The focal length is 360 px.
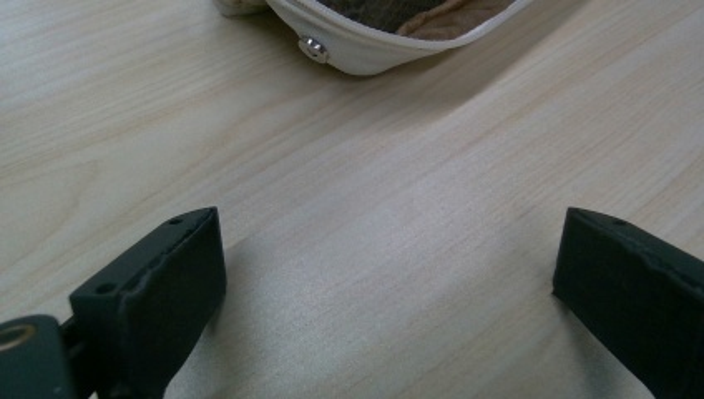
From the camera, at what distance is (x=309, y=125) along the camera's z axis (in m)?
0.127

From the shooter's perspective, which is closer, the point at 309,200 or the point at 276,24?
the point at 309,200

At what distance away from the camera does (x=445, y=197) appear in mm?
114

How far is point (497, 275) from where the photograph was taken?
103 millimetres

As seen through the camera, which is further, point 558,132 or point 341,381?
point 558,132

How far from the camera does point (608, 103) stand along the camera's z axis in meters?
0.131

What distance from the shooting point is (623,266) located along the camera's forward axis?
70 millimetres

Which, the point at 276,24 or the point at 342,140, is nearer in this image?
the point at 342,140

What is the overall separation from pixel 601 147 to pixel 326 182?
95 millimetres

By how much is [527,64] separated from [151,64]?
0.148 metres

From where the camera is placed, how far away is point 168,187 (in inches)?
4.58

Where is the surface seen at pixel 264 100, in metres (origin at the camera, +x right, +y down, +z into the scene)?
(-0.032, -0.037, 0.133)

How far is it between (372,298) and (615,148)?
0.320 feet

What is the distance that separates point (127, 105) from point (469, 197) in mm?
126

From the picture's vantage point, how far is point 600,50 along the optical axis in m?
0.144

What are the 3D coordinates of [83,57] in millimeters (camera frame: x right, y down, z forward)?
(-108, -57, 144)

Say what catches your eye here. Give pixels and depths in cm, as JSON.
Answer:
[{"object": "small metal stud", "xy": [312, 47], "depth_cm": 11.3}]

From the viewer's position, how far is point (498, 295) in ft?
0.328
